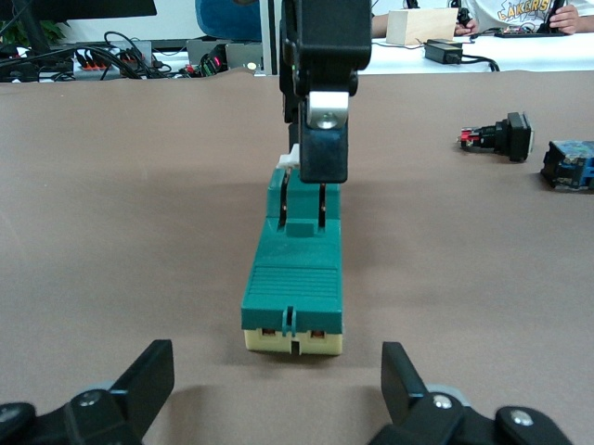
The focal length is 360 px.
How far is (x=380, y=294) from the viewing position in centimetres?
19.5

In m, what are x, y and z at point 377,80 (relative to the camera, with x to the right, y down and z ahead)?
(0.138, -0.262, 0.641)

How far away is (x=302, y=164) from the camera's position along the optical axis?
0.155 meters

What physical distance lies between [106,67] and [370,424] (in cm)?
82.9

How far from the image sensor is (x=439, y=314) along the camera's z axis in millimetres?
181

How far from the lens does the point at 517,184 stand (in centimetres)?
29.8

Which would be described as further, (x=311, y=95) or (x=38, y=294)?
(x=38, y=294)

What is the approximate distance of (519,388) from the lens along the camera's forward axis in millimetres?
147

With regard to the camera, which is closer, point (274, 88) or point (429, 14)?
point (274, 88)

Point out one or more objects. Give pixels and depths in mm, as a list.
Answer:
- load switch (295, 278): 163 mm

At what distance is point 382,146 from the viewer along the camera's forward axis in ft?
1.234

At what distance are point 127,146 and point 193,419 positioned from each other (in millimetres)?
336

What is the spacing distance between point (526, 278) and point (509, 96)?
43.4cm

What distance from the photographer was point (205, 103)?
0.535 m

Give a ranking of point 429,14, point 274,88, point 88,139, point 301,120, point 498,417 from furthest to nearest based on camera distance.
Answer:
point 429,14 > point 274,88 > point 88,139 > point 301,120 > point 498,417

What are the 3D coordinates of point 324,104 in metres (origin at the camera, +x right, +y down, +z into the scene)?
(0.010, -0.049, 0.145)

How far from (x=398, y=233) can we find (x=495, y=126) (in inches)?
7.64

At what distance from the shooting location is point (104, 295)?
199mm
